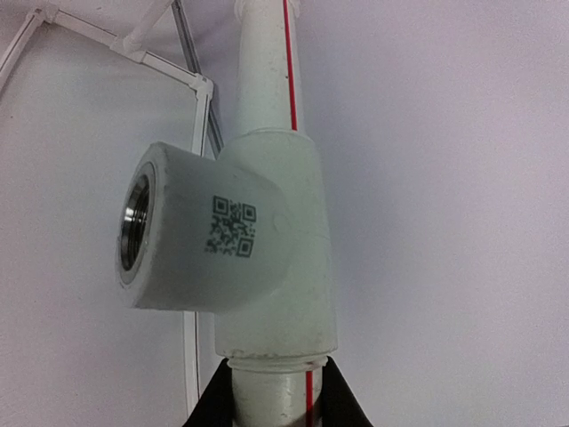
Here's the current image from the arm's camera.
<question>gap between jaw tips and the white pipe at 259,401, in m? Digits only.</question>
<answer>0.029</answer>
